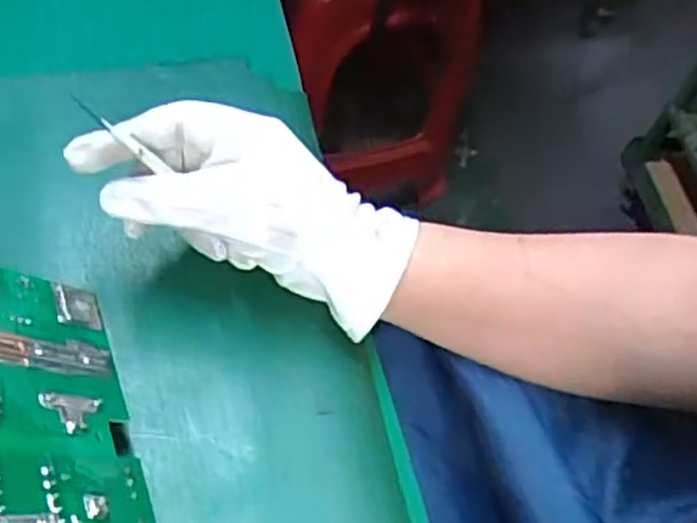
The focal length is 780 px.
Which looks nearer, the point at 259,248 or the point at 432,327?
the point at 259,248

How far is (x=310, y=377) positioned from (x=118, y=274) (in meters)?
0.114

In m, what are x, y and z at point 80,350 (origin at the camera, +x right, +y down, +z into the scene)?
(-0.113, 0.038, 0.314)

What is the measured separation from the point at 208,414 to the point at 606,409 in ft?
0.708

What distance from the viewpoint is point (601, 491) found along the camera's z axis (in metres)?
0.423

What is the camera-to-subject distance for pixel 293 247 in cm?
34.5

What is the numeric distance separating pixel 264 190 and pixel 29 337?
0.397ft

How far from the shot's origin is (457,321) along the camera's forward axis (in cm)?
39.7

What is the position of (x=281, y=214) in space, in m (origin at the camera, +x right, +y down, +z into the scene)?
(-0.031, -0.020, 0.348)

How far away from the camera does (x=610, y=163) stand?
191.4 centimetres

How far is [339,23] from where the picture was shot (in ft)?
3.553

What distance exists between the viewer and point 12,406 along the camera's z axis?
0.888ft

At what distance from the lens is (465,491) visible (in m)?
0.425

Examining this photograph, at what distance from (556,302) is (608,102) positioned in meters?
1.520

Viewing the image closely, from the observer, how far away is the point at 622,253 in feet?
1.368

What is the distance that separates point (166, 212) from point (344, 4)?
0.784m

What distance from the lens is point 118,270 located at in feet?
1.289

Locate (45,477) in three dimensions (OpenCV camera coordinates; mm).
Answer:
(-109, 78, 266)
